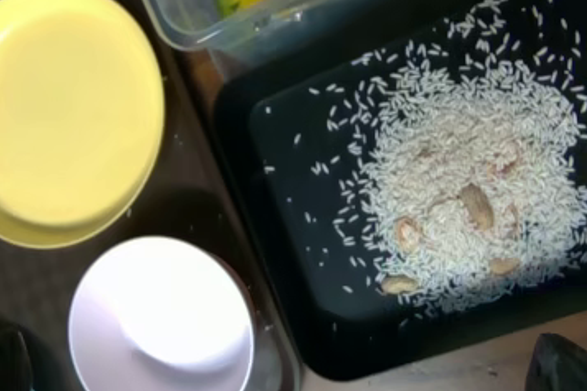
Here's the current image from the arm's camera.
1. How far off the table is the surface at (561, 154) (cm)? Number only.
0.0
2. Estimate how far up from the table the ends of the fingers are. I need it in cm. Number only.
24.6
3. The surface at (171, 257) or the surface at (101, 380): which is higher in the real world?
surface at (101, 380)
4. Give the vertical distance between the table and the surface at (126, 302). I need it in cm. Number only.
1.8
